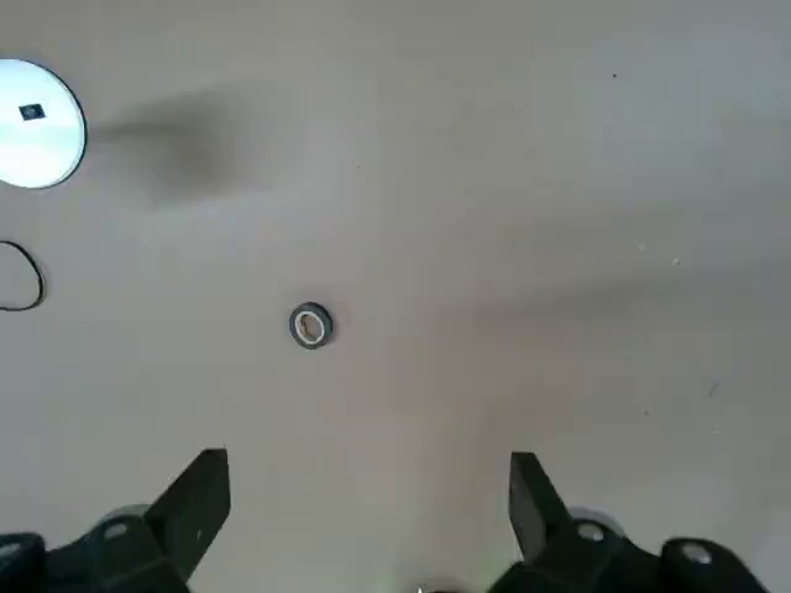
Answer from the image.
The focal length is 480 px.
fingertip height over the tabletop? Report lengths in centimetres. approximately 42.8 centimeters
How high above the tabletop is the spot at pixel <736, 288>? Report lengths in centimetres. approximately 0.0 centimeters
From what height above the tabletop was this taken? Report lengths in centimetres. approximately 56.9 centimeters
